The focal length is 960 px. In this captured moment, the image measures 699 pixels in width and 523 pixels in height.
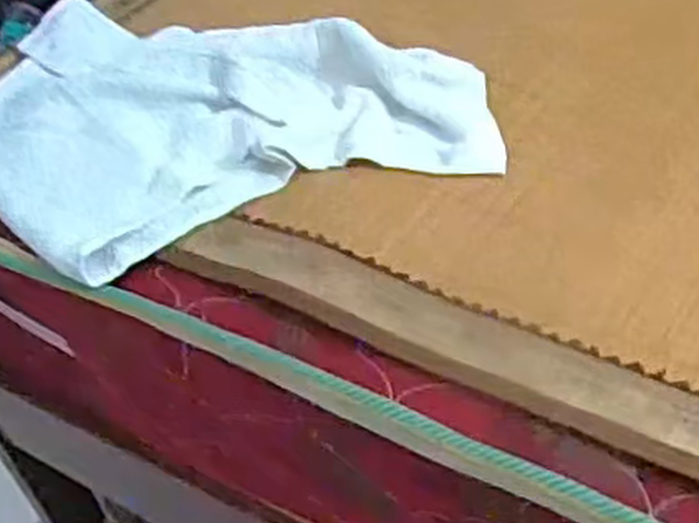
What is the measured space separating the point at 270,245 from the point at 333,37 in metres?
0.224

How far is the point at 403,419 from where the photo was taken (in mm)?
529

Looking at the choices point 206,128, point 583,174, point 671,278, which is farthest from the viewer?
point 206,128

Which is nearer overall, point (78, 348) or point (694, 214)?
point (694, 214)

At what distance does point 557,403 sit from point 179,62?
0.426 m

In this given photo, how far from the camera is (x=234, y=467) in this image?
71.1cm

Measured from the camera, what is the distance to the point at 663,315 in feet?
1.810

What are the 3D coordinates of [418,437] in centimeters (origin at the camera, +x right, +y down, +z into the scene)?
(3.8, 9.8, 52.4)

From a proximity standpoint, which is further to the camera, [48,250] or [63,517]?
[63,517]

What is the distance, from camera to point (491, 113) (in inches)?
27.77

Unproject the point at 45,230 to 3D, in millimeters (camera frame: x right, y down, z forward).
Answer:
(-209, -20, 681)

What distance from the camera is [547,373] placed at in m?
0.525

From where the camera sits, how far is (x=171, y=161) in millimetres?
716

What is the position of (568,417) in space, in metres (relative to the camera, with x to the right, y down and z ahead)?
(0.119, 0.085, 0.507)

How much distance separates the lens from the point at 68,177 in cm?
71.8

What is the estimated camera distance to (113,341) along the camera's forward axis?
0.715 m

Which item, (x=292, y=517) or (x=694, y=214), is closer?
(x=694, y=214)

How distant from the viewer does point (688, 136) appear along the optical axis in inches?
26.98

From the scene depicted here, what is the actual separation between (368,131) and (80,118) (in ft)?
0.740

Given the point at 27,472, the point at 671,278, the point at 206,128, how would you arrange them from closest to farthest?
the point at 671,278 → the point at 206,128 → the point at 27,472

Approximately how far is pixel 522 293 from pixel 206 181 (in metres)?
0.250

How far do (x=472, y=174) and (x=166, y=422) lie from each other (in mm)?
301

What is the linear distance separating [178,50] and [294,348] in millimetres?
306
